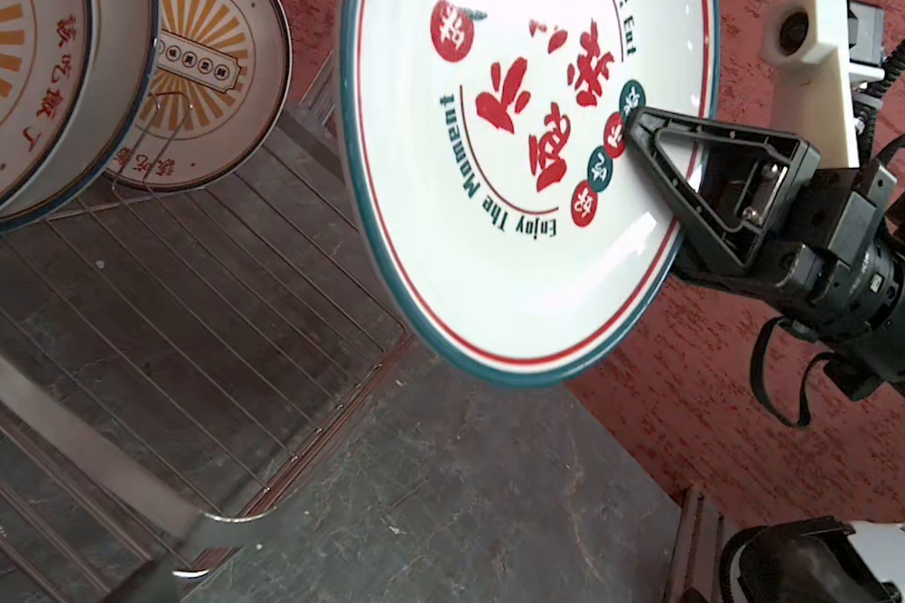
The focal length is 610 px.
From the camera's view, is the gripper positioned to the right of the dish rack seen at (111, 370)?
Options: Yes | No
Yes
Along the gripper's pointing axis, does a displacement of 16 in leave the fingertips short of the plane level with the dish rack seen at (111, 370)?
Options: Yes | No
No
